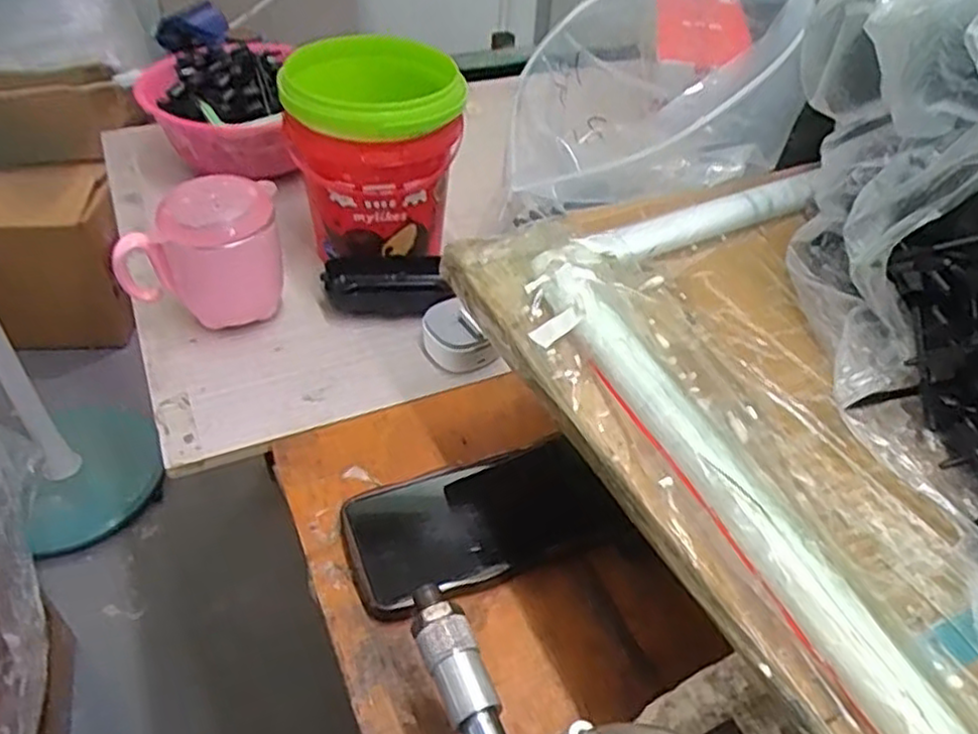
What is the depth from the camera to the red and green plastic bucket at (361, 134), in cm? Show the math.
Opposite edges: (371, 33), (371, 256)
Actual size across the view: about 17.7 cm
Apparent size = 256 - 33 = 223 px
Focal length: about 740 px
Distance = focal length * actual size / apparent size = 740 * 17.7 / 223 = 58.7 cm
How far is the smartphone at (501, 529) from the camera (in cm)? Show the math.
Opposite edges: (351, 568), (596, 475)
Actual size across the view: about 15.2 cm
Apparent size = sqrt((596 - 351)^2 + (568 - 475)^2) = 262 px
Distance = focal length * actual size / apparent size = 740 * 15.2 / 262 = 42.9 cm
